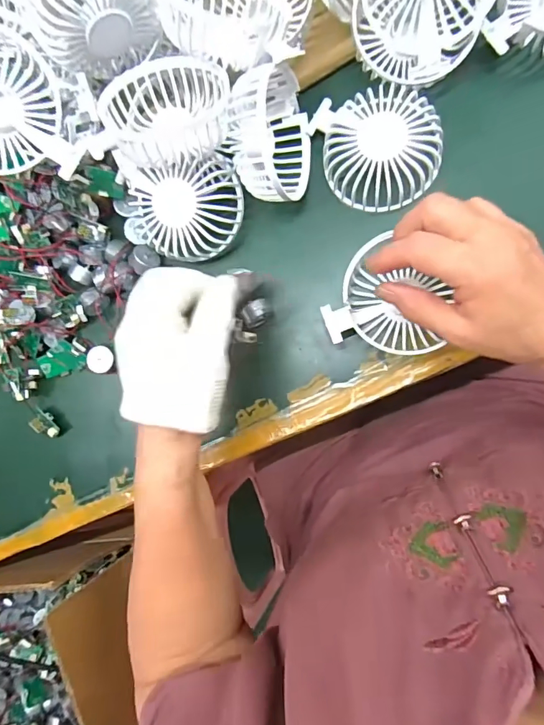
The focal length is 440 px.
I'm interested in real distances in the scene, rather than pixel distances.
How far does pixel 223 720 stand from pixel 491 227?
0.291 m

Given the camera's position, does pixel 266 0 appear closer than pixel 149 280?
No

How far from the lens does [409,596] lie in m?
0.228

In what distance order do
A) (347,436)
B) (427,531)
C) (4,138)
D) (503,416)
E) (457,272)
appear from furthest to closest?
(347,436)
(503,416)
(4,138)
(427,531)
(457,272)

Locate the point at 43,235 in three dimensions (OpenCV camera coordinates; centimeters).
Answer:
(-19.0, -10.6, 37.0)

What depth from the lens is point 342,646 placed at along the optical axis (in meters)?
0.224

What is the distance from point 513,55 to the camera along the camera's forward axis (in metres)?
0.332

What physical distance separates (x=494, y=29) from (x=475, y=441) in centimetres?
29.5

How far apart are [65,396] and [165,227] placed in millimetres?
185

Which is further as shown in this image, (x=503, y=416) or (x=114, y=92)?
(x=503, y=416)

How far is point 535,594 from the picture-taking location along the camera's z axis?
201mm

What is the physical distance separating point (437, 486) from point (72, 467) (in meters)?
0.311

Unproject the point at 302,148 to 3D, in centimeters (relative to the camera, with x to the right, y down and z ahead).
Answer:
(2.5, -17.2, 35.8)

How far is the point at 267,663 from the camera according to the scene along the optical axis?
25.4 cm

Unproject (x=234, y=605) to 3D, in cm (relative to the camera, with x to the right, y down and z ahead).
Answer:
(-2.9, 18.4, 33.7)

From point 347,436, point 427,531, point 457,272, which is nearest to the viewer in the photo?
point 457,272

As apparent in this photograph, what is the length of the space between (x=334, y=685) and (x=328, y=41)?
43.2 centimetres

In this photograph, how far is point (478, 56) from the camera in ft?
1.096

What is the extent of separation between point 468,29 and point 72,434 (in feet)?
1.473

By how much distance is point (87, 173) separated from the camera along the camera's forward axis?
0.357 m

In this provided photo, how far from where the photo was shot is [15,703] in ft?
1.615

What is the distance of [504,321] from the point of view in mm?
231
